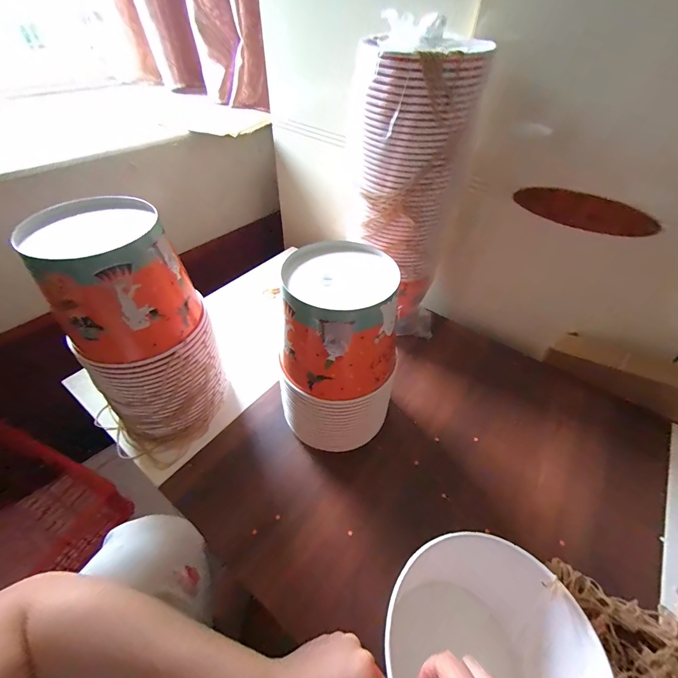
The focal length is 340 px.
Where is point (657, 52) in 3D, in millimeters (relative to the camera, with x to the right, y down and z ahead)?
(638, -575, 674)

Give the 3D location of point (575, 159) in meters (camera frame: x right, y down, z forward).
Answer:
(0.557, -0.422, 0.792)

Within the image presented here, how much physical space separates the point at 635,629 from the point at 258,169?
45.97 inches

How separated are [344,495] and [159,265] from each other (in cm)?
36.5

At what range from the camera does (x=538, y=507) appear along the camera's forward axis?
0.458 meters

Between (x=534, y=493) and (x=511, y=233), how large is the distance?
1.950ft

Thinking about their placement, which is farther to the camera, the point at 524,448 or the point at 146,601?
the point at 524,448

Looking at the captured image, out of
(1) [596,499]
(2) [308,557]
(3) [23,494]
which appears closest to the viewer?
(2) [308,557]

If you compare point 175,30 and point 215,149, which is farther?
point 175,30

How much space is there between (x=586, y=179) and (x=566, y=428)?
63.0 cm

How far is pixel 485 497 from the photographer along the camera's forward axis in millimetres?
463

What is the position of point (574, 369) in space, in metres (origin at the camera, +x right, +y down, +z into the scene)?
(0.421, 0.055, 0.602)

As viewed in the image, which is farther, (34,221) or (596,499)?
(596,499)

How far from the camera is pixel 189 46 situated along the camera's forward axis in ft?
3.974

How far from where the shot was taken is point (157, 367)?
15.96 inches

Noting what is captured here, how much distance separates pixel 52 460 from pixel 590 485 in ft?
3.561

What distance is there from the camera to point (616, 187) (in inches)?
30.97

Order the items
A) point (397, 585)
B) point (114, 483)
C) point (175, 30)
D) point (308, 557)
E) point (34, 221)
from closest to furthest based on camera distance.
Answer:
point (397, 585) < point (34, 221) < point (308, 557) < point (114, 483) < point (175, 30)

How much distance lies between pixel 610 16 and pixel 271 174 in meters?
0.846

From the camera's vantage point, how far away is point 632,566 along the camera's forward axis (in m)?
0.410

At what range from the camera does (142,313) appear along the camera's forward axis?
0.362 meters

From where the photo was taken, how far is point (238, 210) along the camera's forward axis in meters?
1.060

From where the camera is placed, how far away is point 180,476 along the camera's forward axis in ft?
1.529
